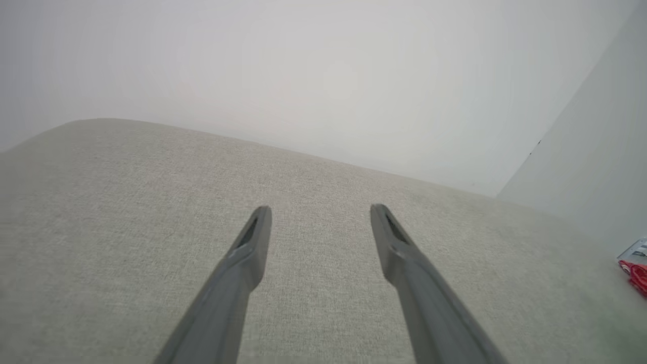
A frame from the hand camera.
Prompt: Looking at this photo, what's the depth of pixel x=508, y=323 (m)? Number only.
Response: 0.243

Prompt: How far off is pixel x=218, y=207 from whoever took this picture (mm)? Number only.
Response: 273

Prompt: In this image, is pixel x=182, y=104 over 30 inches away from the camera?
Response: No

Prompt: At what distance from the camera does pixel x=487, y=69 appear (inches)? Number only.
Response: 22.2

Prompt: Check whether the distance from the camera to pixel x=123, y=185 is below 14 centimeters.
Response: No

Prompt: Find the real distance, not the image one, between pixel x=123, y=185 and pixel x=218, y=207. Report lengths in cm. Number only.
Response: 10.9

